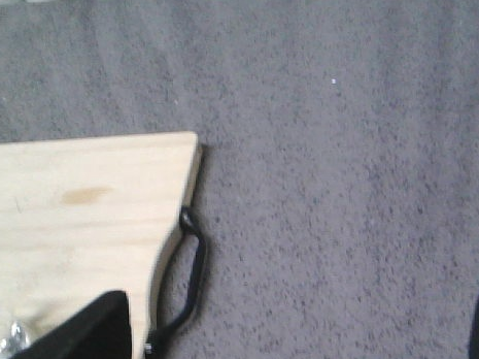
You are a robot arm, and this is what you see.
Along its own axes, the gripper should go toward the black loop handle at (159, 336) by 3.3 inches left and 4.4 inches down.
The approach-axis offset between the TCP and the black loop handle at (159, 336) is 5.7 inches.
